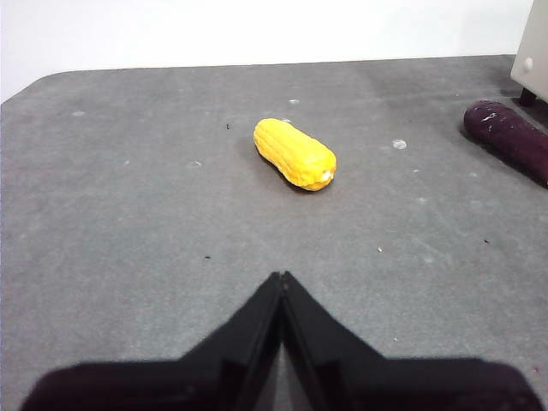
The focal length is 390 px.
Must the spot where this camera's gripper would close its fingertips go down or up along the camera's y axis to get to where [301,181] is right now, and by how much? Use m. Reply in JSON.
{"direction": "up", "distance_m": 0.052}

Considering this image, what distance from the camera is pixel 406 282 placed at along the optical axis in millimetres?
276

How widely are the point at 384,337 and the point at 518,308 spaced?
0.308 feet

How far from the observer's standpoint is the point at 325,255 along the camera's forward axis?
0.300m

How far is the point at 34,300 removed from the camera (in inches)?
10.53

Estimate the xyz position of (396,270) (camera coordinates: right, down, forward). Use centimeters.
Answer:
(8.5, 4.7, 28.5)

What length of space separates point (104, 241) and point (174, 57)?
0.497 m

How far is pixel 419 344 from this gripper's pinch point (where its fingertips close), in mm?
149

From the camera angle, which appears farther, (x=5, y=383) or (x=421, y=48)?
(x=421, y=48)

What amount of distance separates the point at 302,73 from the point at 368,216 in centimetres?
41.0

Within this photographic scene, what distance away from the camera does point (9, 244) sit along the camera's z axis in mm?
315

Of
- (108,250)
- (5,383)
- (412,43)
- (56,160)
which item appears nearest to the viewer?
(5,383)

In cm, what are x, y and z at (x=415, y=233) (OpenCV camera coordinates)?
(11.1, 2.2, 31.9)

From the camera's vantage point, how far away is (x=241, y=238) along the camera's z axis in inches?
12.50

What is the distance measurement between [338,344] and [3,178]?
0.438 m

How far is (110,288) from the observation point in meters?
0.275

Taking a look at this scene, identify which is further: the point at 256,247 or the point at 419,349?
the point at 256,247

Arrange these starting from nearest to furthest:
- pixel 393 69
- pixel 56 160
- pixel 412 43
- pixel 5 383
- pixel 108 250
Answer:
1. pixel 5 383
2. pixel 108 250
3. pixel 56 160
4. pixel 393 69
5. pixel 412 43

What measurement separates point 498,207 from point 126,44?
25.50 inches

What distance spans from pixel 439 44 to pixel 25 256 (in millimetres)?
735

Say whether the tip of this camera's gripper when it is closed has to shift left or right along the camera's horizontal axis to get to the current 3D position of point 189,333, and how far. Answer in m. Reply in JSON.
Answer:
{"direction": "left", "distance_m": 0.058}

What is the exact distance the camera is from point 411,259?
11.62 inches

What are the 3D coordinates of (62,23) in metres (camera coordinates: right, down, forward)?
(-0.371, -0.311, 0.663)

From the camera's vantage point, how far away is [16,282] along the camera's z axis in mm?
281

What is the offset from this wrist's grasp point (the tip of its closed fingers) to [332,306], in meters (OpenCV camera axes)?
(0.034, 0.037, 0.136)

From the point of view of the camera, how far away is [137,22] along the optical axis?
26.48 inches
